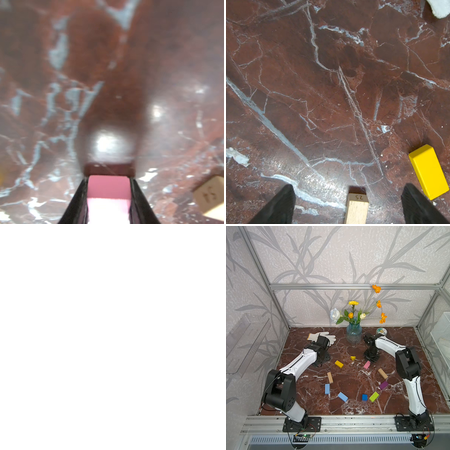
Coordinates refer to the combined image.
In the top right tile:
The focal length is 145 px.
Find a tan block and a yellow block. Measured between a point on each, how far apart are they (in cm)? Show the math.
Tan block: at (355, 218), depth ≈ 17.8 cm
Yellow block: at (427, 173), depth ≈ 18.0 cm
Gap in the image plane ≈ 10.4 cm
Depth gap = 18.0 - 17.8 = 0.2 cm
Straight-line distance = √(gap in the image plane² + depth gap²) = √(10.4² + 0.2²) = 10.4 cm
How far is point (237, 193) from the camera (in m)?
0.18
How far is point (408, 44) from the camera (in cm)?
17.9
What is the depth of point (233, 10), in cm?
16.0
